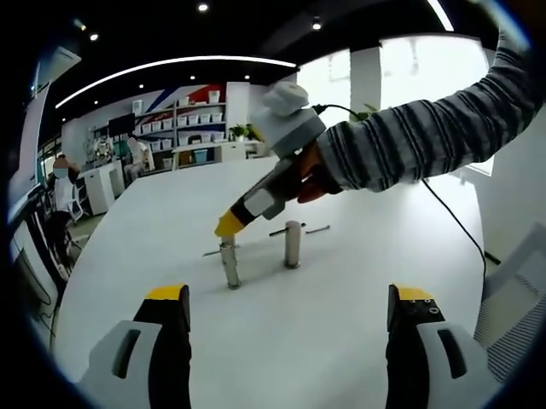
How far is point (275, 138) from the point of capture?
0.566ft

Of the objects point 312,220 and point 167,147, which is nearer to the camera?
point 312,220

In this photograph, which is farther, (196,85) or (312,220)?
(196,85)

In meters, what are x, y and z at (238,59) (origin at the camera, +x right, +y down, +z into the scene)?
(-1.039, -3.397, 2.942)

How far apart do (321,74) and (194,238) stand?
14.197ft

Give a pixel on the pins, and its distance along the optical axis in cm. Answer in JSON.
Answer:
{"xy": [231, 265], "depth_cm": 18.7}

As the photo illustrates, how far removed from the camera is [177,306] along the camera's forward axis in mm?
72

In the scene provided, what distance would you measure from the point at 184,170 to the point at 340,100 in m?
3.278

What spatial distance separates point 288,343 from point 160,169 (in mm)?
5336

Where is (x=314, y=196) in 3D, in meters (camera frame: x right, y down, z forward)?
(0.038, -0.016, 0.227)

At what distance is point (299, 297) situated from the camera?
19.1cm

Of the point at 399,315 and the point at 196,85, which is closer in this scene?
the point at 399,315

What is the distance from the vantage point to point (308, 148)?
0.604ft

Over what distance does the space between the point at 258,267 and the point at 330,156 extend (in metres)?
0.171

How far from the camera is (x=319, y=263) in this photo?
247 mm

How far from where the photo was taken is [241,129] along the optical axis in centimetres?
312.2

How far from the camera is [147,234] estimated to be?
0.289m

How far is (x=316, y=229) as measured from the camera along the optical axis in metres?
0.335
